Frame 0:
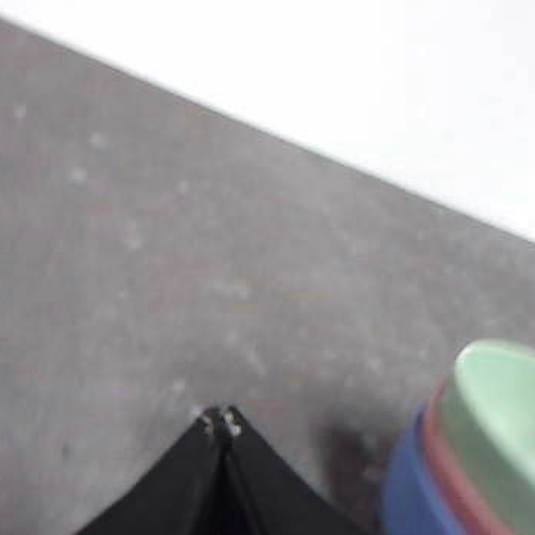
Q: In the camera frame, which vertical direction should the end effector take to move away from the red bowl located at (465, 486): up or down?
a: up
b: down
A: a
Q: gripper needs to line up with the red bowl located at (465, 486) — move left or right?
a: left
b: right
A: b
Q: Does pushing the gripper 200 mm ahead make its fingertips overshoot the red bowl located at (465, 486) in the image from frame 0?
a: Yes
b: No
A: a
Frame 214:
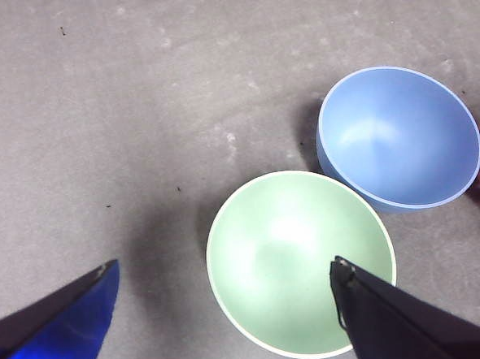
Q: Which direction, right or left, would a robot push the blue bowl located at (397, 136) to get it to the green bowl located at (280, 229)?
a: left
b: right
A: a
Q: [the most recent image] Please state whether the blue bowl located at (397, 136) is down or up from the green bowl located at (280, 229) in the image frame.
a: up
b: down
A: a
